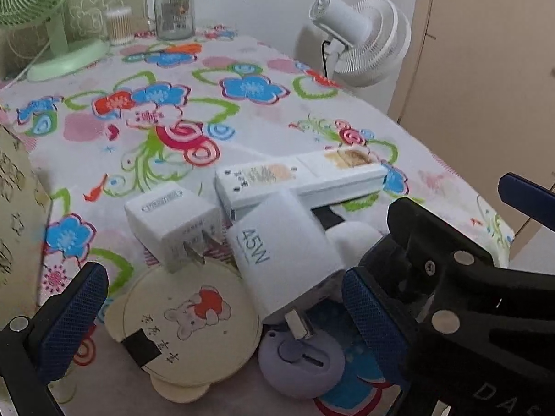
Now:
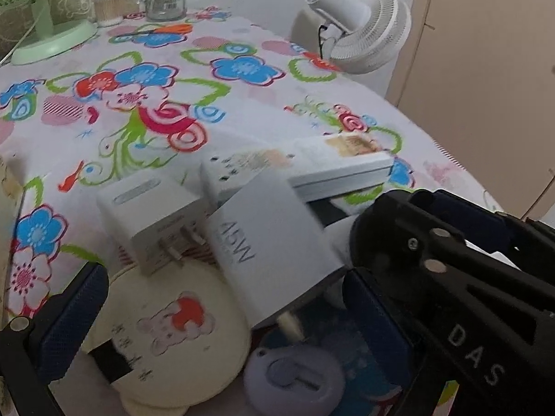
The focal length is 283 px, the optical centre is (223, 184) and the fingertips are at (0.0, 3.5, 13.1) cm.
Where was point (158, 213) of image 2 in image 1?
[180, 219]
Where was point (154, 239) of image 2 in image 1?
[177, 242]
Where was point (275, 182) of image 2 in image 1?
[281, 192]
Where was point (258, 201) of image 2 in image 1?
[268, 209]
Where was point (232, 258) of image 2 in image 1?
[250, 260]
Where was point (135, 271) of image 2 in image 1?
[161, 269]
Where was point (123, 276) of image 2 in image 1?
[150, 274]
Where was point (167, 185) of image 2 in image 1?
[186, 196]
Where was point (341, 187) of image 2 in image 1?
[340, 195]
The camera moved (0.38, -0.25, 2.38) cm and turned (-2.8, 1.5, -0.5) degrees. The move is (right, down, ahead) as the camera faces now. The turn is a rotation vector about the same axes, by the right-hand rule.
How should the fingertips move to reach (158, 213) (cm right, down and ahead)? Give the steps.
Same point in image 1: (180, 219)
Lens distortion: too large to triangulate
Depth ≈ 12.3 cm
Right of the camera = (x - centre x) · depth / focal length = (158 - 223) · 12.3 / 283 = -2.8 cm
Down from the camera = (y - centre y) · depth / focal length = (213 - 184) · 12.3 / 283 = 1.3 cm
Offset = (right, down, depth) - fingertips = (-2.8, 1.3, 12.3) - (0.0, 3.5, 13.1) = (-2.8, -2.2, -0.8) cm
Is that point where the fingertips would close? no
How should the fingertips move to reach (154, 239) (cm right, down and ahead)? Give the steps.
Same point in image 1: (177, 242)
Lens distortion: too large to triangulate
Depth ≈ 12.0 cm
Right of the camera ≈ -3.1 cm
Down from the camera ≈ 2.4 cm
Offset = (right, down, depth) - fingertips = (-3.1, 2.4, 12.0) - (0.0, 3.5, 13.1) = (-3.1, -1.1, -1.1) cm
Is that point where the fingertips would close? maybe
